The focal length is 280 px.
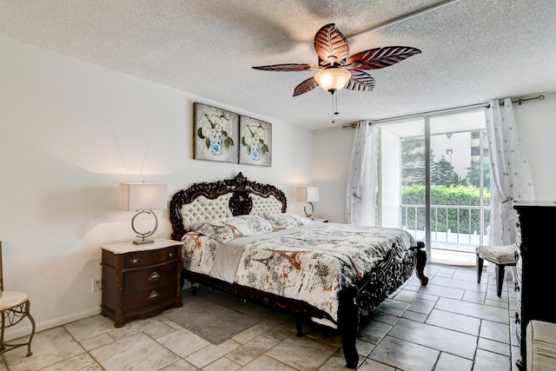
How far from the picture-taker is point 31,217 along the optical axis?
2.66 metres

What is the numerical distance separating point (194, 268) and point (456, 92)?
4.16 meters

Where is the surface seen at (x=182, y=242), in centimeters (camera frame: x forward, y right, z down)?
(344, -115, 69)

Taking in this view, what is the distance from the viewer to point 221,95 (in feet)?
13.2

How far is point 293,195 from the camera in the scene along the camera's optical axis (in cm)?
584

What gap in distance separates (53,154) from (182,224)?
157 centimetres

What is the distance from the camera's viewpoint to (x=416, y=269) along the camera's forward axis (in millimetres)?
3953

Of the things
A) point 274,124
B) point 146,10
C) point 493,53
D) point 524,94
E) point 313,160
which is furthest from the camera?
point 313,160

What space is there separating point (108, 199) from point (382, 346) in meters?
3.11

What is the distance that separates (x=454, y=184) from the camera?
214 inches

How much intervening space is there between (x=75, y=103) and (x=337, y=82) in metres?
2.64

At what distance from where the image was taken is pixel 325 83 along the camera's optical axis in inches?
93.7

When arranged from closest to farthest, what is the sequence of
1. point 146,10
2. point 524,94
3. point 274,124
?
point 146,10 < point 524,94 < point 274,124

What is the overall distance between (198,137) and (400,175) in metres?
4.17

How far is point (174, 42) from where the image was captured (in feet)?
8.52

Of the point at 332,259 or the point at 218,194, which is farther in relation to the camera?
the point at 218,194

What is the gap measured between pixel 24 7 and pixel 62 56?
799 millimetres

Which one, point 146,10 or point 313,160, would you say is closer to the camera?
point 146,10

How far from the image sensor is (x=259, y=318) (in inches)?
116

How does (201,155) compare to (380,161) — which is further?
(380,161)

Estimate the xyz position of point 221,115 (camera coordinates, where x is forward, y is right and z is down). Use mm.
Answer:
(4332, -852, -1071)

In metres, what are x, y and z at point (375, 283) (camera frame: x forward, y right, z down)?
(2.64, 0.91, 0.91)

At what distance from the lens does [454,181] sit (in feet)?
17.7
